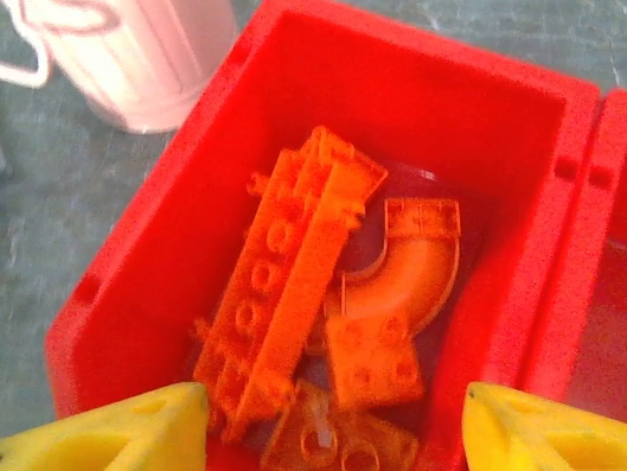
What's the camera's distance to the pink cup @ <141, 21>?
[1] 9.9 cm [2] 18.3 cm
[2] 18.3 cm
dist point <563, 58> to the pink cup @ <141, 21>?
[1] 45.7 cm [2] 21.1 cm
[2] 21.1 cm
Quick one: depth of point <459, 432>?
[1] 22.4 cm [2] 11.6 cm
[2] 11.6 cm
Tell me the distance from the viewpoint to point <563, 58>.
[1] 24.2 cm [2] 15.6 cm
[1] 24.2 cm
